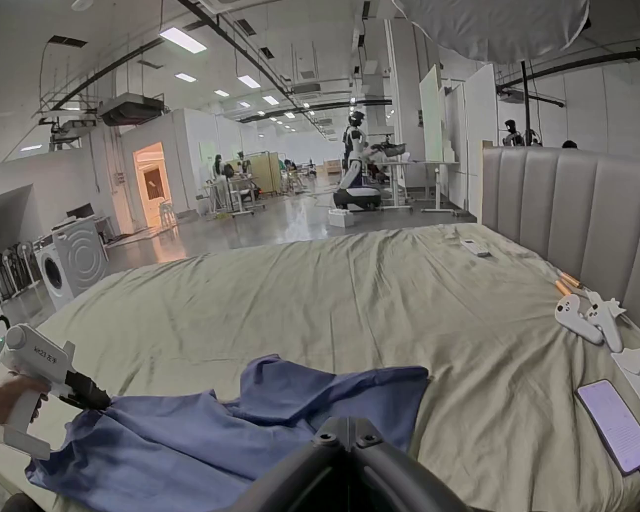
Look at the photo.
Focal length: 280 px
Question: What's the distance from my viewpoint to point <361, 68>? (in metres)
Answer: 6.531 m

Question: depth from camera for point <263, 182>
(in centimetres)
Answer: 721.7 cm

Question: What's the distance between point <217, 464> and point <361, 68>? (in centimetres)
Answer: 831.7 cm

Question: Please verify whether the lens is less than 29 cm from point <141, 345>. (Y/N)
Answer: N

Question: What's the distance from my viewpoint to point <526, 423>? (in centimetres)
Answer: 24.6 cm

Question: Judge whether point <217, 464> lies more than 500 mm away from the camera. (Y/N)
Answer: N

